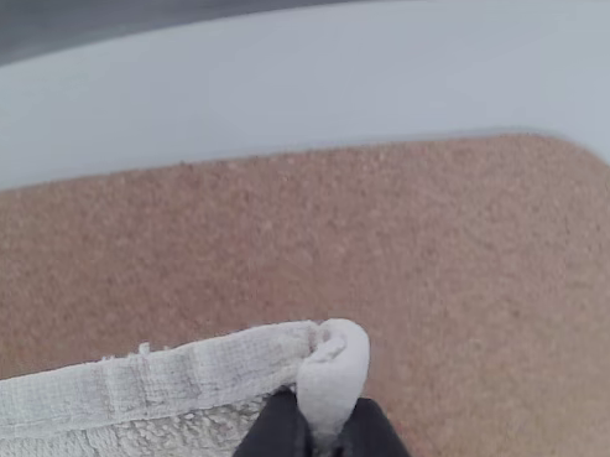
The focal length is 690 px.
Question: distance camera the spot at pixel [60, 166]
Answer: Roughly 22.0 centimeters.

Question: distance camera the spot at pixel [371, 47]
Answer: Roughly 22.2 centimeters.

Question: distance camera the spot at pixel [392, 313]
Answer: Roughly 19.8 centimeters.

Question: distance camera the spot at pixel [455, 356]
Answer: Roughly 19.3 centimeters.

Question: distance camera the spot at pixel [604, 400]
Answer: Roughly 18.6 centimeters.

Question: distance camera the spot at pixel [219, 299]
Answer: Roughly 20.3 centimeters.

